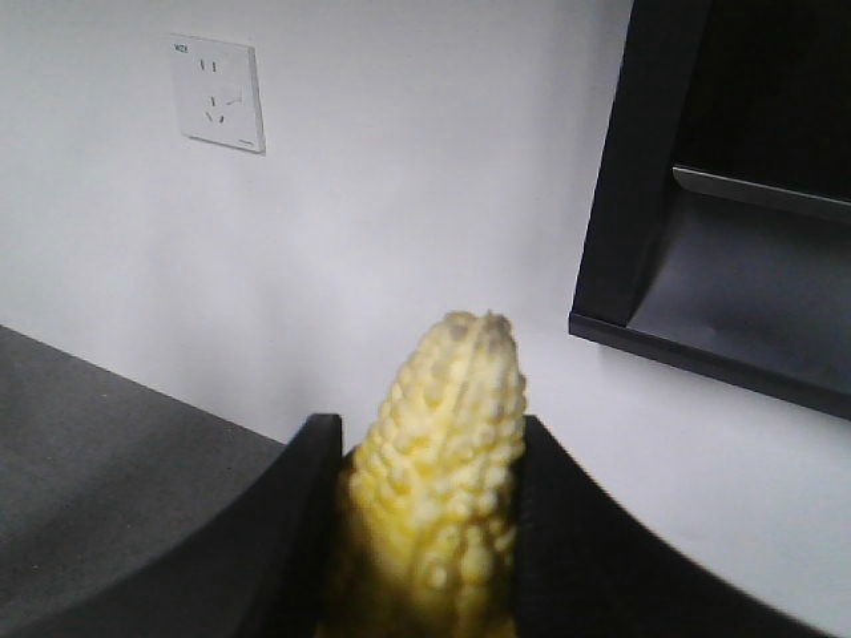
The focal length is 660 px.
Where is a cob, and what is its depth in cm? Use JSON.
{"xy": [420, 561], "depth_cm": 8.5}
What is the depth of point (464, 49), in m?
0.452
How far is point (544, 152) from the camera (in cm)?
46.2
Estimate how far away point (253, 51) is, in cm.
52.8
